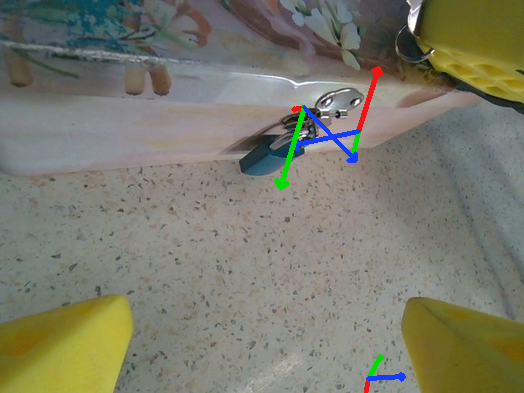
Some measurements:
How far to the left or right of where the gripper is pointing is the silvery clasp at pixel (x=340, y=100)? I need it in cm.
2.8 right
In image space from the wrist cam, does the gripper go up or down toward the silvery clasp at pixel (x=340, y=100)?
up
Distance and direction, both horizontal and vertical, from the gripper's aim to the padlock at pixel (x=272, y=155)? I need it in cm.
0.2 right; 2.3 up
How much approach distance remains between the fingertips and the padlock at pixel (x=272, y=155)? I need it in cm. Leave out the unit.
7.1
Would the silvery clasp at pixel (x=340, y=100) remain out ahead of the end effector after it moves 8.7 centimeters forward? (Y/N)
N
